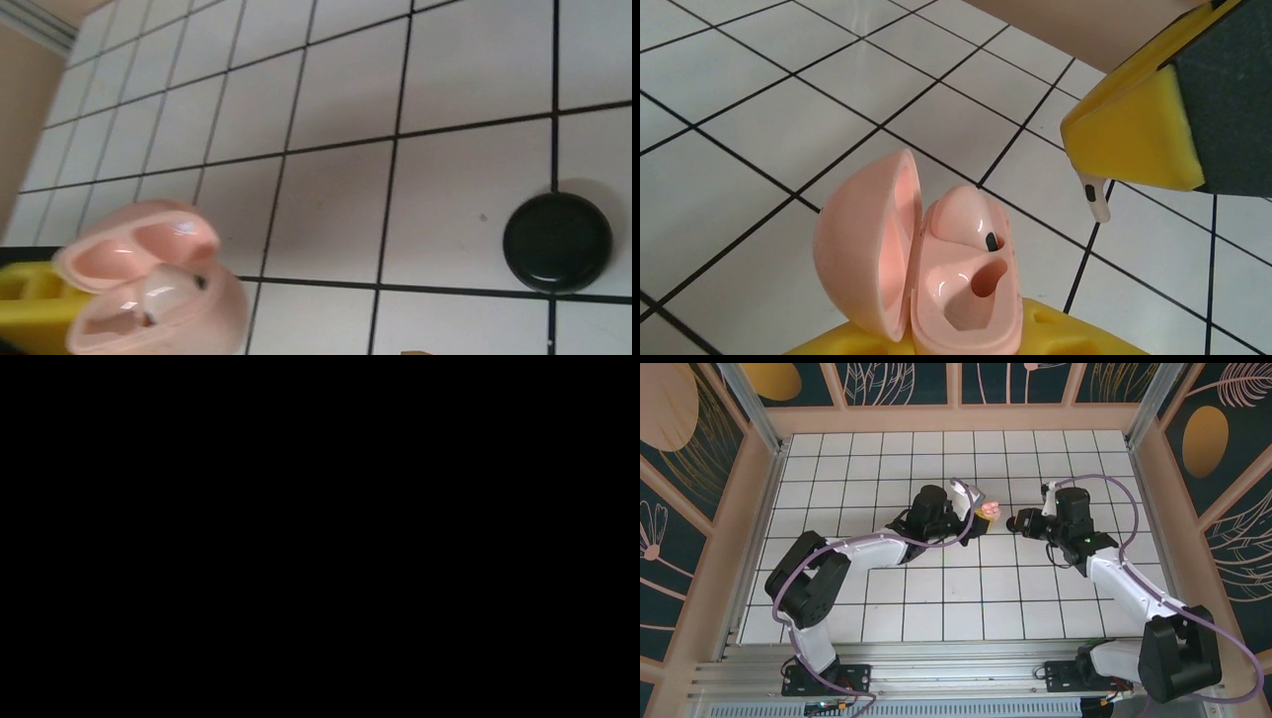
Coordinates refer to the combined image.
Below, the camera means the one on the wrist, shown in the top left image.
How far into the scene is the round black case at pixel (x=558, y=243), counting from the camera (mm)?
208 mm

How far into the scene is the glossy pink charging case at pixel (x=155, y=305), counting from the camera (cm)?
11.6 cm

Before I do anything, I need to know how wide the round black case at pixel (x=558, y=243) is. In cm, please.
4.8 cm

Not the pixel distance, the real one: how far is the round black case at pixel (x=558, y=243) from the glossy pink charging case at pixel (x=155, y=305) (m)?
0.172 m

